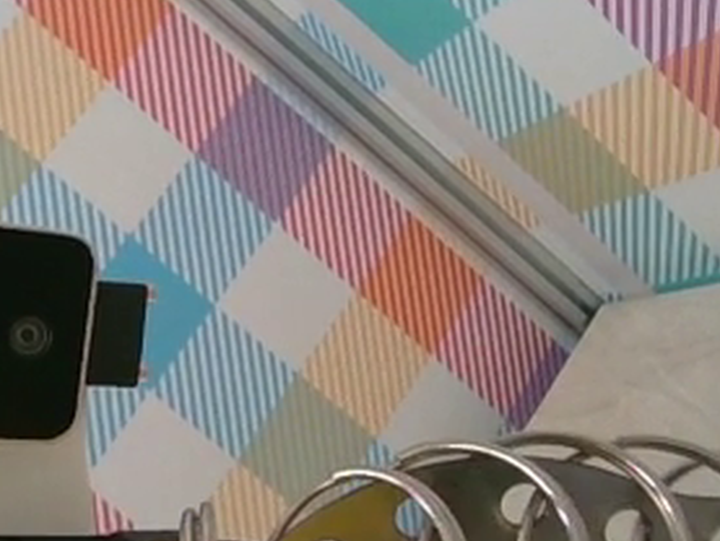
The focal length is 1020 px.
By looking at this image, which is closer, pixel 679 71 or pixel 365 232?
pixel 679 71

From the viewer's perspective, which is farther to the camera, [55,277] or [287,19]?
[287,19]

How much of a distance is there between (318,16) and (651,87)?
0.264 m

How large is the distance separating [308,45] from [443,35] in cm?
13.4

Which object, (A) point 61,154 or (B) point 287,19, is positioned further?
(B) point 287,19

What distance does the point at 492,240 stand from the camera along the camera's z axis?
90.1 centimetres

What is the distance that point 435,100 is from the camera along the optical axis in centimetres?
82.5

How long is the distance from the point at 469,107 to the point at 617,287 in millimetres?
209

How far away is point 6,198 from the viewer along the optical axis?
0.750 m

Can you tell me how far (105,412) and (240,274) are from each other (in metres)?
0.156

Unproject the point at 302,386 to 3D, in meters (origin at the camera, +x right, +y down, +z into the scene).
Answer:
(-0.047, 0.094, 0.829)

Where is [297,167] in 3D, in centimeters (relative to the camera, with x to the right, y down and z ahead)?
(-5.4, -8.4, 85.8)

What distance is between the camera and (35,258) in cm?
19.1

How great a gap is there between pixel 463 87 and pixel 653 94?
0.149 m

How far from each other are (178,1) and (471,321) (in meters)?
0.365

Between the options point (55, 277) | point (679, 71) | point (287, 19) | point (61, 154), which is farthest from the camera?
point (287, 19)

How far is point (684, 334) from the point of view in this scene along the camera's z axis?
76.0 cm

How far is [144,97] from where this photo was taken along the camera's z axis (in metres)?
0.810

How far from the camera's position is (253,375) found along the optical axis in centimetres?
81.2

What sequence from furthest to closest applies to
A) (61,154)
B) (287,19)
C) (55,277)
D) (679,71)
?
1. (287,19)
2. (61,154)
3. (679,71)
4. (55,277)

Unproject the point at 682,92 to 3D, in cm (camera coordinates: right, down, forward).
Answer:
(19.5, -10.8, 67.9)

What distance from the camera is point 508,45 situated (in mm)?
731

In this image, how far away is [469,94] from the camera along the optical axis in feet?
2.615
